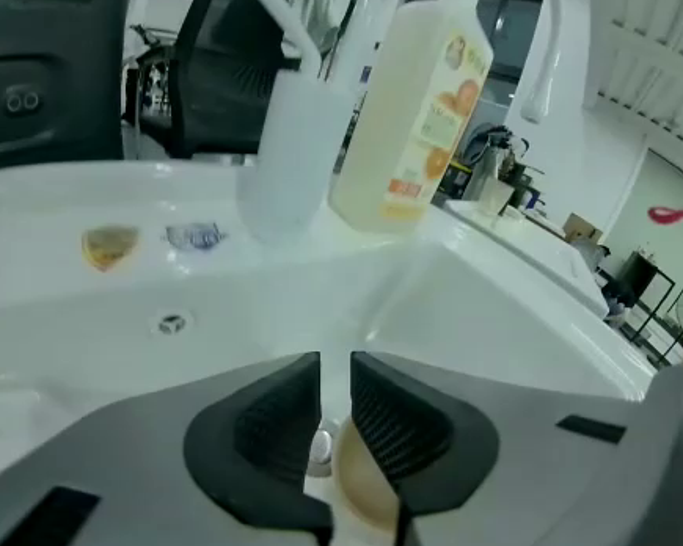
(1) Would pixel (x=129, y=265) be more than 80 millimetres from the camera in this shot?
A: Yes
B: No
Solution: A
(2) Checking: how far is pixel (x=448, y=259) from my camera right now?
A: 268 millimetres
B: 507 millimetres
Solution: A
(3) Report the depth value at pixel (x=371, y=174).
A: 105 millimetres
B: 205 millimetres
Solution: B
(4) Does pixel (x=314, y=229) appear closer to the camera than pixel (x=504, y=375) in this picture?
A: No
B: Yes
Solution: B
